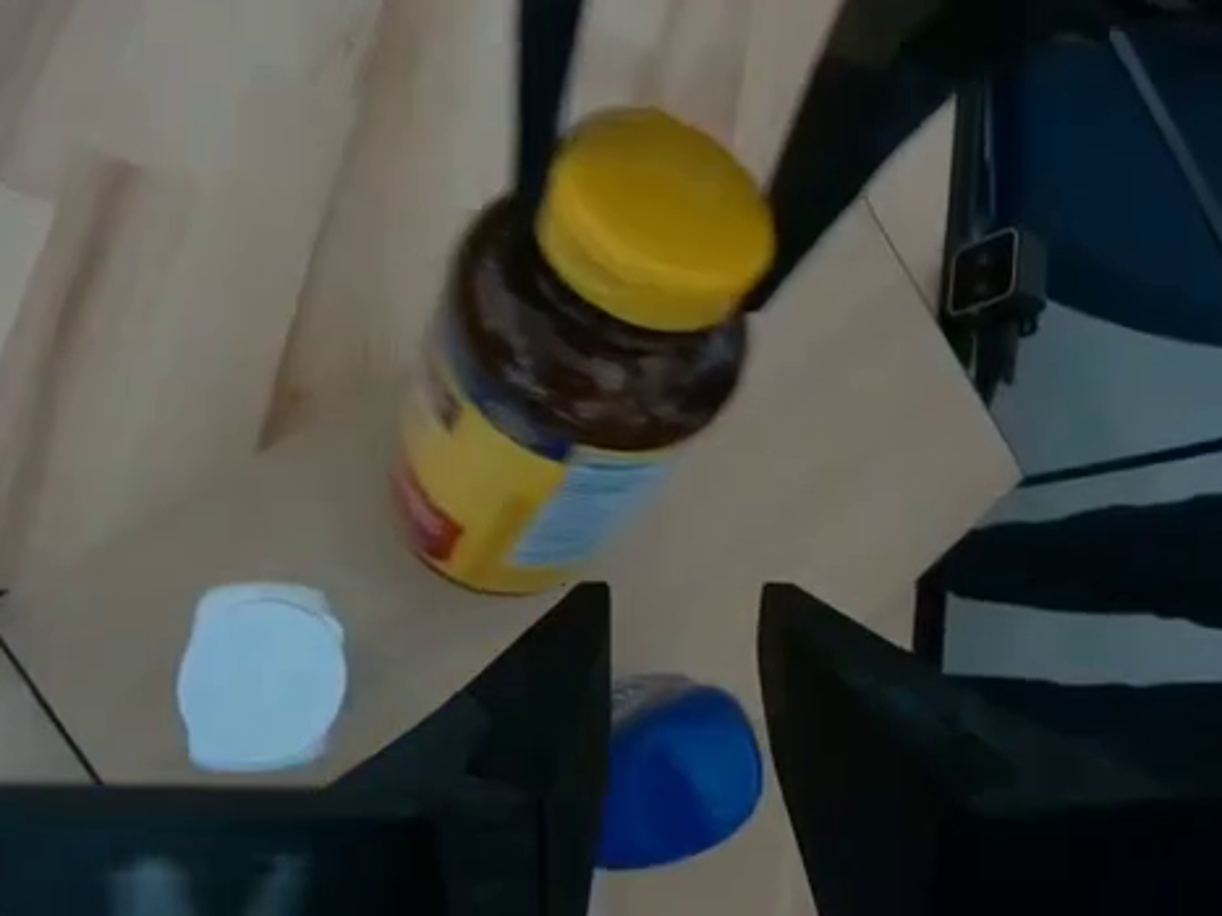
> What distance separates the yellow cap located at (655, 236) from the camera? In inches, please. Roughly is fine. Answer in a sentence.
The yellow cap located at (655, 236) sits 6 inches from the camera.
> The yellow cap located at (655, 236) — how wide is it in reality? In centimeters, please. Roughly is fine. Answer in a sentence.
In reality, the yellow cap located at (655, 236) is 4 centimeters wide.
